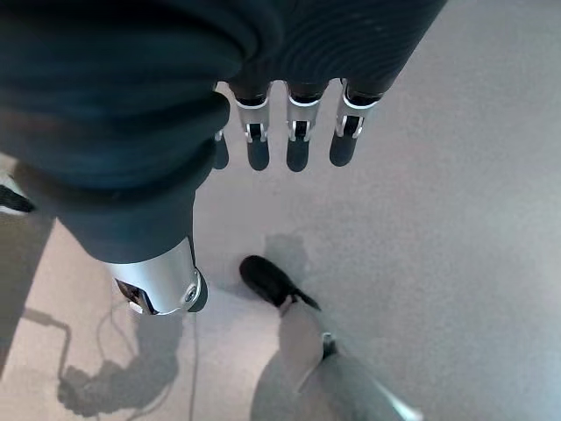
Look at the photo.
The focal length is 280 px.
measured depth of the surface at <67, 329>:
59.0 centimetres
front-most of the surface at <220, 20>, the surface at <536, 73>:
the surface at <220, 20>
range to the surface at <383, 276>:
60.8 centimetres
deeper object, the surface at <425, 126> vs the surface at <199, 69>:
the surface at <425, 126>
the surface at <518, 123> z distance from camera:
67.3 centimetres
d(the surface at <425, 126>, the surface at <67, 329>):
93.4 centimetres
